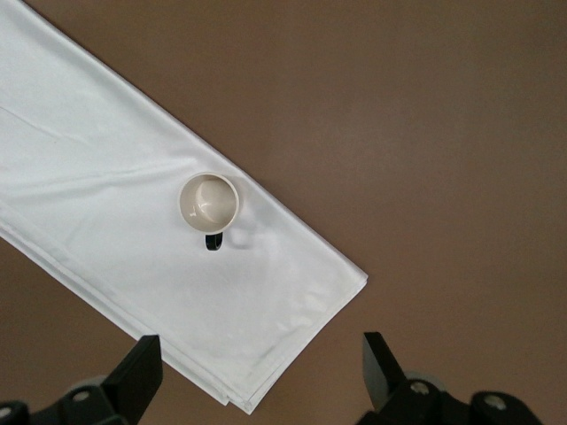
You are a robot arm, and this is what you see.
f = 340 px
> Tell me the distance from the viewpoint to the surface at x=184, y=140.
546 millimeters
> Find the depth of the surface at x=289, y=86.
530 millimeters
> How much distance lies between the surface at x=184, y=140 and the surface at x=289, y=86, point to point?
186 millimeters
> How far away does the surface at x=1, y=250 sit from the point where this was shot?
574 millimeters
